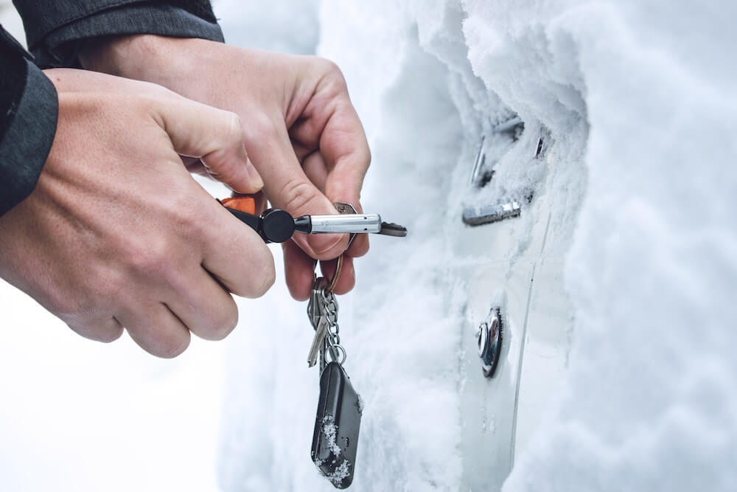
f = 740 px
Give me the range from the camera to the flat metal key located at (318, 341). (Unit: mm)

378 mm

